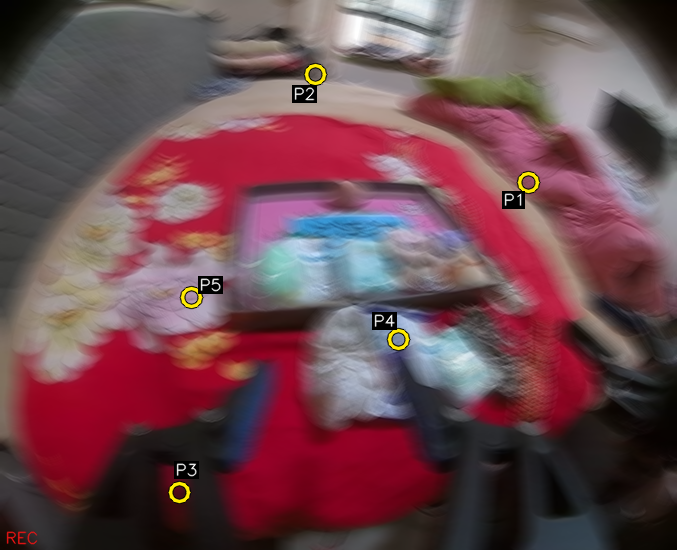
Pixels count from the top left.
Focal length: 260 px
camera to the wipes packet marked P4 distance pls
21.9 cm
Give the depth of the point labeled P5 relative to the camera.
22.9 cm
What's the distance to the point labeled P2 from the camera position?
178.4 cm
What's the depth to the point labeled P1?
62.3 cm
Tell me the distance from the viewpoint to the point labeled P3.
12.9 cm
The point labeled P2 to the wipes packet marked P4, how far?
264.8 cm
